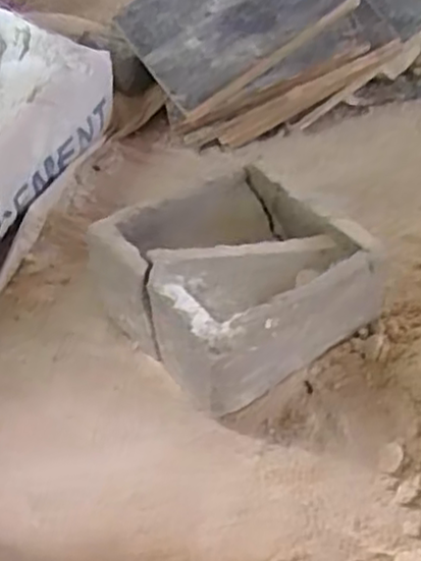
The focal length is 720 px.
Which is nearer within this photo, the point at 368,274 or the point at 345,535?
the point at 345,535

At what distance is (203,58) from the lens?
0.862 m

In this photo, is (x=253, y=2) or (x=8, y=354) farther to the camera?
(x=253, y=2)

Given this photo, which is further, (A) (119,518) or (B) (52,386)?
(B) (52,386)

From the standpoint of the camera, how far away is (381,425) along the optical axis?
597 mm

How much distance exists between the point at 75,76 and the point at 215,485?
1.637 feet

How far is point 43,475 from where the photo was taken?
1.968ft

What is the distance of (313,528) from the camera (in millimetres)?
544

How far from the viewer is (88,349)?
26.63 inches

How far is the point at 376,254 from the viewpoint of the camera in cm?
61.4

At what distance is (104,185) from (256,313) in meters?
0.362

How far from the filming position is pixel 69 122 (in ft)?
2.661

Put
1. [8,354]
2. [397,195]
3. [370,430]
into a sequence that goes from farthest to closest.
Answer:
[397,195], [8,354], [370,430]

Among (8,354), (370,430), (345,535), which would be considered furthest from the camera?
(8,354)

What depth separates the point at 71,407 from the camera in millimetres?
633

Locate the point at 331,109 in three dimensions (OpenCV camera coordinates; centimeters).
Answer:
(15.4, -21.7, 91.3)

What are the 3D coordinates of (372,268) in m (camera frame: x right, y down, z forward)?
(0.138, -0.010, 0.613)

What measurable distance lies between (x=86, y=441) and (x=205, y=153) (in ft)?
1.341

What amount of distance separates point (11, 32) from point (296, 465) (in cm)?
61.6

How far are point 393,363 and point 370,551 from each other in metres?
0.161

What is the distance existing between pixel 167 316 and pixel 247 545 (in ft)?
0.612

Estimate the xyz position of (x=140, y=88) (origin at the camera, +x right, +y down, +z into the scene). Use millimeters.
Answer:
(-94, -259, 978)

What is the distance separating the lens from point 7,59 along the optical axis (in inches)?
34.25
